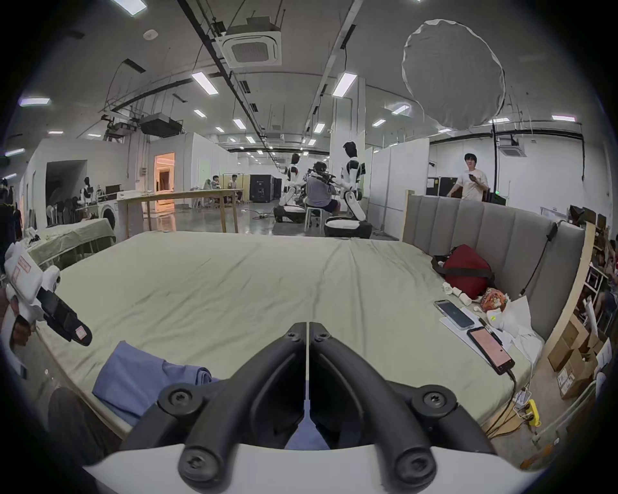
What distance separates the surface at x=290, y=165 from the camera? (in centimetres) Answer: Somewhere near 362.4cm.
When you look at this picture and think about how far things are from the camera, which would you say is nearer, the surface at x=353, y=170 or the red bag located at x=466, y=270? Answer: The red bag located at x=466, y=270, it seems.
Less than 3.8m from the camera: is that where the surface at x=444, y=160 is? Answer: No
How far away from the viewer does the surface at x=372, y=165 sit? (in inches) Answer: It's about 145.6in away.
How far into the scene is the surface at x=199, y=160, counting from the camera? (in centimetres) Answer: About 575.6cm from the camera.
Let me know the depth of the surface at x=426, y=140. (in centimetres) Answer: That's 202.7cm.
